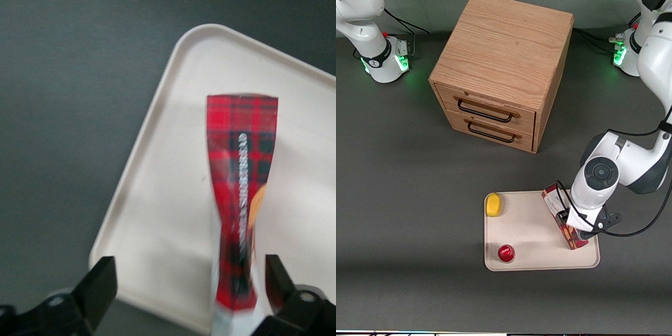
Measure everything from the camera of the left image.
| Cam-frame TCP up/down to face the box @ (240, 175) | up |
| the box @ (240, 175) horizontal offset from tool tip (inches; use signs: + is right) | +1.2 |
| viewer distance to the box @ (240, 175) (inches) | 5.9 |
